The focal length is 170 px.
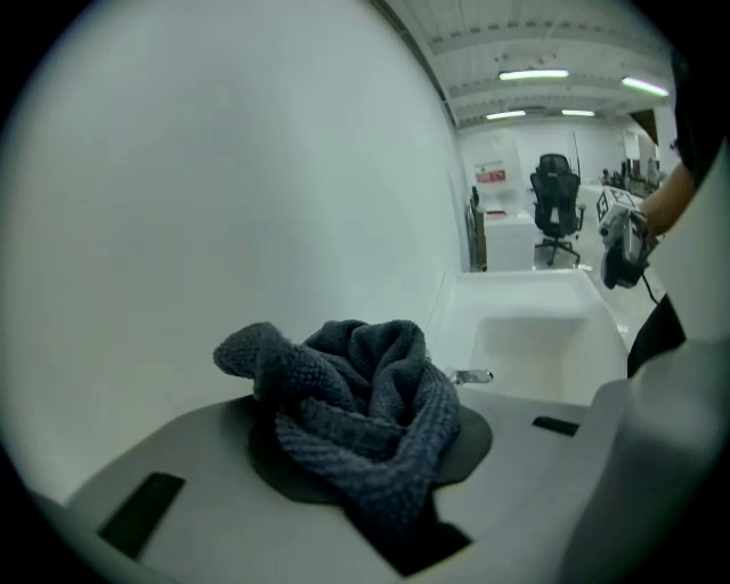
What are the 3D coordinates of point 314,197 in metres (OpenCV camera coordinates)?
(-0.050, -0.091, 0.153)

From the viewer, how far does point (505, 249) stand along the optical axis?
2.556ft

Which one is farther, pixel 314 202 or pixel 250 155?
pixel 314 202

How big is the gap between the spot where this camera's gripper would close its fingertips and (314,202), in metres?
0.157

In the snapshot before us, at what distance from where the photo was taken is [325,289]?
16.9cm

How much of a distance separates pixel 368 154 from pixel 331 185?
0.104m

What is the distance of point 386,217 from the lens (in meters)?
0.244

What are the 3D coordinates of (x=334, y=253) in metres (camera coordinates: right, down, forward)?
(-0.032, -0.038, 0.176)

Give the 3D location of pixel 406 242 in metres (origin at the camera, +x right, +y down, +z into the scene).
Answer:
(0.073, -0.086, 0.296)

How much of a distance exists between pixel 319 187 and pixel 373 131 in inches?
6.78

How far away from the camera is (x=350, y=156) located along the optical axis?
0.186 m

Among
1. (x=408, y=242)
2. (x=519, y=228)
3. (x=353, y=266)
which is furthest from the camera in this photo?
(x=519, y=228)

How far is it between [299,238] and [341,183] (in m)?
0.090

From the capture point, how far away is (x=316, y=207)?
156 mm

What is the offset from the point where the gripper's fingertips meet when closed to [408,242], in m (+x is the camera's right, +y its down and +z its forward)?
(0.071, -0.141, 0.193)

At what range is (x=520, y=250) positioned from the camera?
73.9 cm

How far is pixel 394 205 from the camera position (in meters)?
0.262

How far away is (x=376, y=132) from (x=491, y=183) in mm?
824

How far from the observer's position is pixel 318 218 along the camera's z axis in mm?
159

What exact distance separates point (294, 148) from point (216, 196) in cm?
8.9

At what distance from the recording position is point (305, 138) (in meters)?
0.137

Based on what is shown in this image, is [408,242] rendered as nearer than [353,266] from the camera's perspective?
No

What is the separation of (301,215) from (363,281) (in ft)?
0.338

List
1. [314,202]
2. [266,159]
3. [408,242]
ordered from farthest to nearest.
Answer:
[408,242] → [314,202] → [266,159]

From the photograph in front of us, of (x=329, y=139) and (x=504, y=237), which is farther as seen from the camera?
(x=504, y=237)

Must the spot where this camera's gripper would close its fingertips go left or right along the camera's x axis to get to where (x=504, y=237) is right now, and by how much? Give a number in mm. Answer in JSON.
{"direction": "right", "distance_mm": 730}
